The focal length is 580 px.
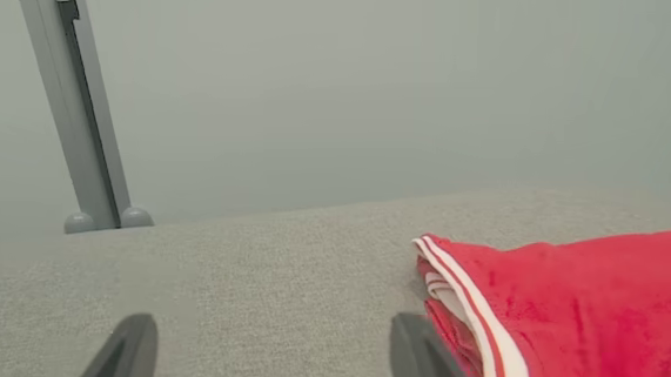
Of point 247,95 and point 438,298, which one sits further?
point 247,95

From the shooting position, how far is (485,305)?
26.4 centimetres

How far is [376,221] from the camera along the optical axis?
16.39 inches

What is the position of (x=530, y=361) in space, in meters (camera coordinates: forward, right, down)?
(0.231, 0.076, 0.068)

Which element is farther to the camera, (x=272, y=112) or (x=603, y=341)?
(x=272, y=112)

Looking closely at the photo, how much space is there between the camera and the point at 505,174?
808 mm

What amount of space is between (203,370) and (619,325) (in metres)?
0.180

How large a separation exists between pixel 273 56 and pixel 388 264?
0.415 m

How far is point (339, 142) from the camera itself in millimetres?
751

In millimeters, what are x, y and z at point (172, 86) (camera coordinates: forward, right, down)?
(686, -194, -120)

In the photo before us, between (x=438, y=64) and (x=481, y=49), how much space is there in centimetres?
5.1

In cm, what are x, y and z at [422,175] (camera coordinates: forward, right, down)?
(79.1, 11.1, -1.5)

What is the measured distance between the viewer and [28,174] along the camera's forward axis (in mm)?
692

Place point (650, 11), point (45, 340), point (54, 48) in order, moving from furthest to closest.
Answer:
point (650, 11) → point (54, 48) → point (45, 340)

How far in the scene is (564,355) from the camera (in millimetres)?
234

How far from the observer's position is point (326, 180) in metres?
0.770

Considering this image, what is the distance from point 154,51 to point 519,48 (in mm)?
428

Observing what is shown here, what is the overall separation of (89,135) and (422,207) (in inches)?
17.99

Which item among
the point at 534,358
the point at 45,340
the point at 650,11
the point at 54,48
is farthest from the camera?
the point at 650,11

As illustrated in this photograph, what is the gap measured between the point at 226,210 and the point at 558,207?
1.455 feet

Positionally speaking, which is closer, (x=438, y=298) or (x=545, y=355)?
(x=545, y=355)

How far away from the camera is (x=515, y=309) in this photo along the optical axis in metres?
0.268

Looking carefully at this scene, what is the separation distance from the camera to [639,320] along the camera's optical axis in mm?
251
